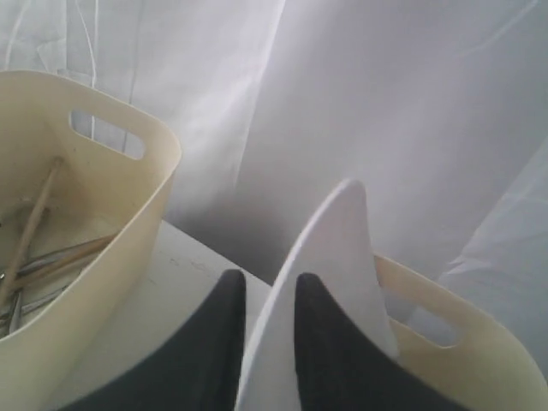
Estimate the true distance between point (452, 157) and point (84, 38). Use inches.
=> 18.3
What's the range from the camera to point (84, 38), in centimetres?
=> 54.7
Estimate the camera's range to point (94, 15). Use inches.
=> 20.4
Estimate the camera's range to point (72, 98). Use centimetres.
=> 44.3
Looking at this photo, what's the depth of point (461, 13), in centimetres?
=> 31.6
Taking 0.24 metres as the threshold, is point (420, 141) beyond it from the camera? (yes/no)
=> Yes.
